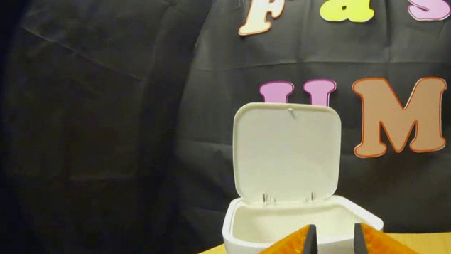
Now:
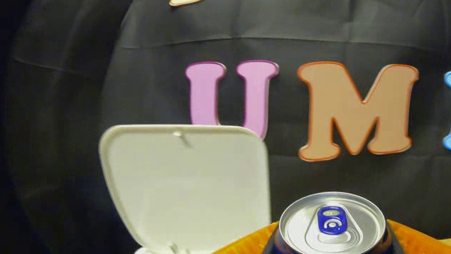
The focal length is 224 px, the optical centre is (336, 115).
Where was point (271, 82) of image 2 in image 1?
[331, 96]
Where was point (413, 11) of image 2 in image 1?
[438, 32]
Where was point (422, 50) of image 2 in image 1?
[448, 65]
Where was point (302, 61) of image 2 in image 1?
[354, 79]
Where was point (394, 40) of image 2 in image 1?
[425, 58]
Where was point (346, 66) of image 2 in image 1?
[389, 81]
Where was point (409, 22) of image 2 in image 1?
[436, 42]
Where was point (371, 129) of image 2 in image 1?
[411, 130]
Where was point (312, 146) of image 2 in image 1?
[364, 144]
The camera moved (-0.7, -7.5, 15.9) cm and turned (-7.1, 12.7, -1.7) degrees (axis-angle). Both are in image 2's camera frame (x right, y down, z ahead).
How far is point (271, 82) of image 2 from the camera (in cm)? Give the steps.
Match in image 1: (331, 96)
Lens distortion: too large to triangulate
Estimated depth ~ 58.0 cm
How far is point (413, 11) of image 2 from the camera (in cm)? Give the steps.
Match in image 1: (438, 32)
Lens distortion: too large to triangulate
Estimated depth ~ 60.4 cm
